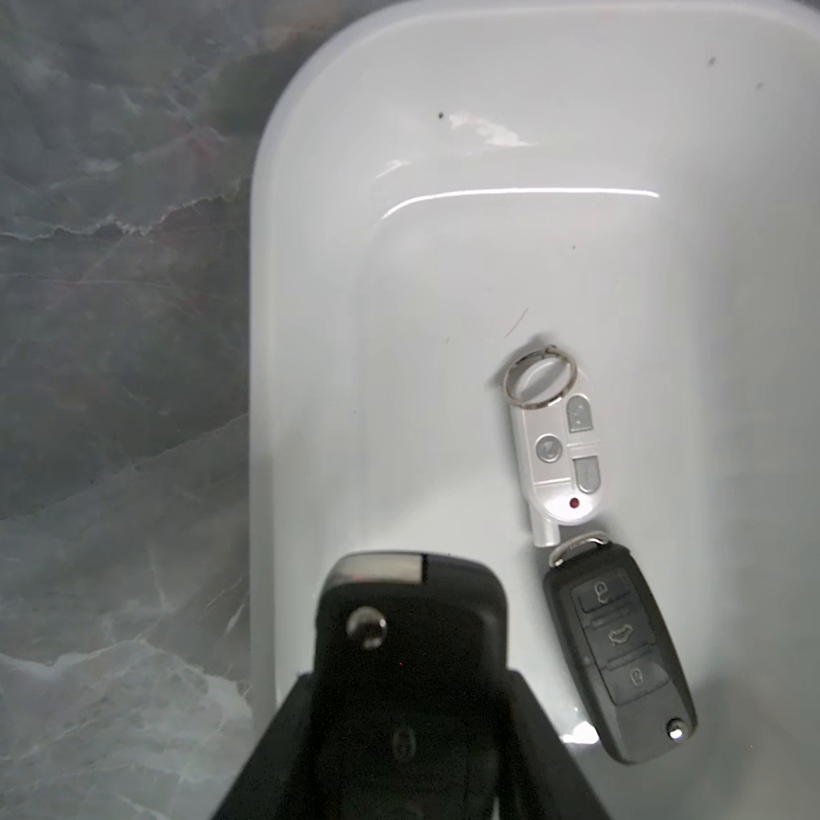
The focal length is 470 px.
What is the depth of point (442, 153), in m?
0.166
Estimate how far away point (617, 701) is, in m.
0.155
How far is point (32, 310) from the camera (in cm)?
18.4
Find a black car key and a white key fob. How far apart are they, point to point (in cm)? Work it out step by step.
Black car key: pixel (605, 612), depth ≈ 15.6 cm
White key fob: pixel (548, 392), depth ≈ 17.2 cm
Difference in the image plane ≈ 7.1 cm
Depth difference = 17.2 - 15.6 = 1.6 cm
Distance = sqrt(difference in the image plane^2 + depth difference^2) = sqrt(7.1^2 + 1.6^2) = 7.3 cm
